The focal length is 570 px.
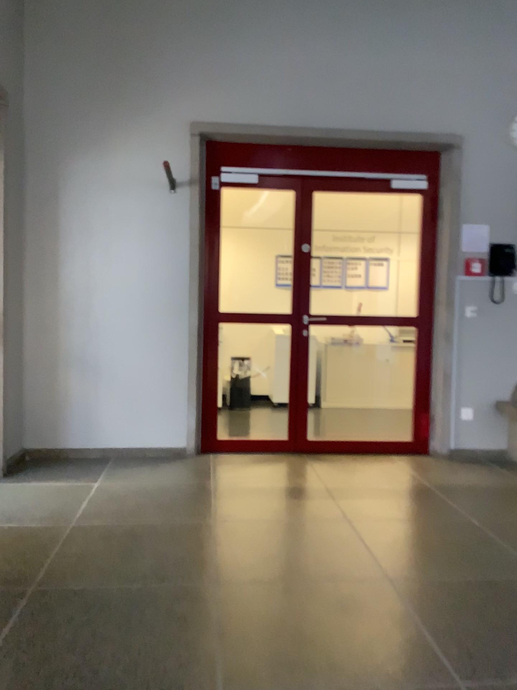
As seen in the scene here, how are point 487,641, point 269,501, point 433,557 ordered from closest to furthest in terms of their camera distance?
point 487,641
point 433,557
point 269,501

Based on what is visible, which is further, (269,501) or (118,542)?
(269,501)

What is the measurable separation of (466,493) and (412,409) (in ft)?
3.95

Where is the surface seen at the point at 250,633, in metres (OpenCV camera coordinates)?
(-0.02, 1.01, 1.93)

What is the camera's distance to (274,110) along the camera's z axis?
424 centimetres

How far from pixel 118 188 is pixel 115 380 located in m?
1.41

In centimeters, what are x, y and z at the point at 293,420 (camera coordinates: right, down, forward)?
(29, 66, 448)

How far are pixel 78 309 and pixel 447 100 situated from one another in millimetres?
3214

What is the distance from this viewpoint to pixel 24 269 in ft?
13.5

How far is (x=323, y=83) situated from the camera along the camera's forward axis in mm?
4266

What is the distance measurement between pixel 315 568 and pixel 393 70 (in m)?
3.64

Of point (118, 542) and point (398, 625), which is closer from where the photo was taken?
point (398, 625)

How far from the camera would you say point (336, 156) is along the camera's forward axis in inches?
172

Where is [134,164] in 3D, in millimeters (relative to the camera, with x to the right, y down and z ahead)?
(-903, -1271, 4172)

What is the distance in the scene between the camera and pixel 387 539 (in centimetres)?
276

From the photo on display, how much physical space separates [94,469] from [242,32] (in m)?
3.33

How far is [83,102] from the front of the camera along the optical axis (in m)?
4.11

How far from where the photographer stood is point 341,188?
14.4 ft

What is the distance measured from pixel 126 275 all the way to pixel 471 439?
9.75 feet

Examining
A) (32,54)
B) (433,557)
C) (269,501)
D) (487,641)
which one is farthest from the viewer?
(32,54)

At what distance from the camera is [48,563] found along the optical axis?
2.42 meters

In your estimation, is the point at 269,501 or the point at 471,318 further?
the point at 471,318

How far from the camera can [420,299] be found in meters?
4.53
